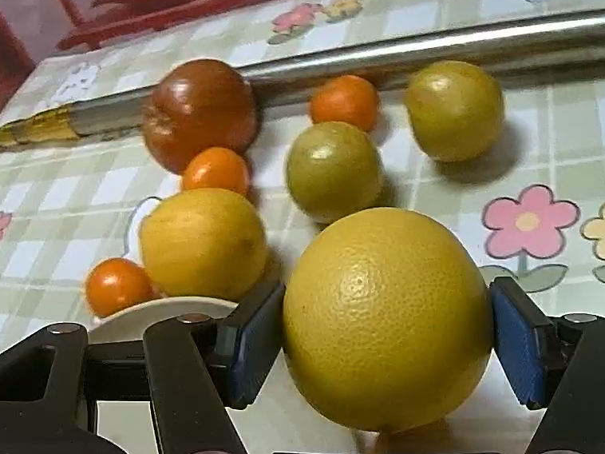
**To grasp the large yellow citrus @ column 385, row 308, what opening width is needed?**
45mm

